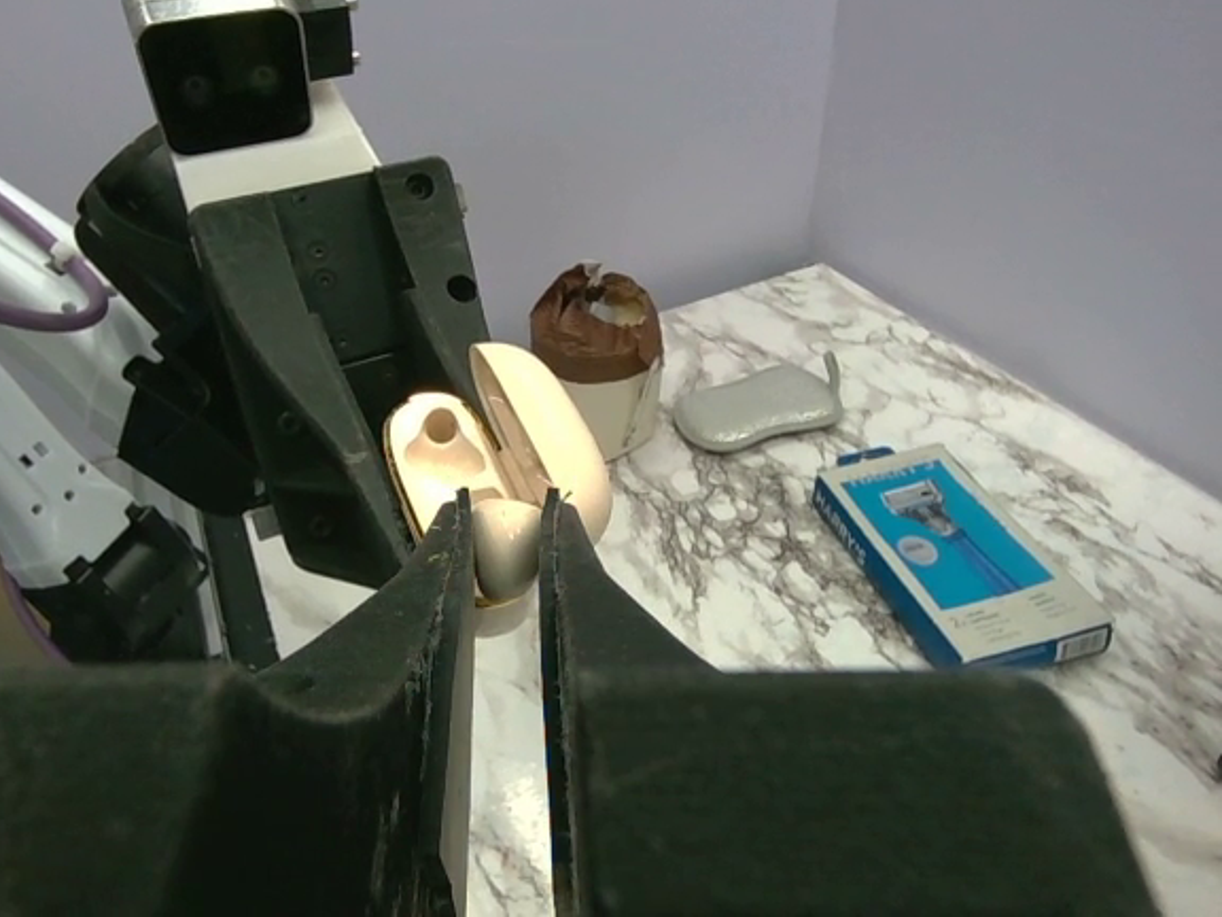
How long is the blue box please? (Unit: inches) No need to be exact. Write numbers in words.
eight inches

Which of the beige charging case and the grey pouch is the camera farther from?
the grey pouch

